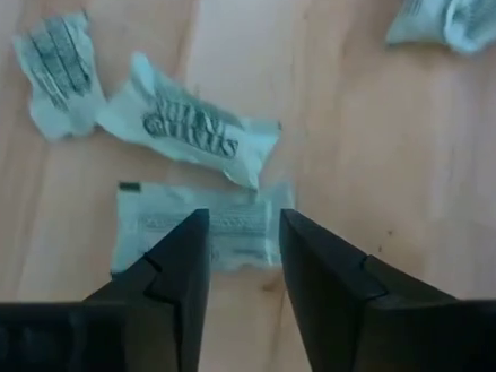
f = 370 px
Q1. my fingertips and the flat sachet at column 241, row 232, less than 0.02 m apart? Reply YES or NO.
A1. YES

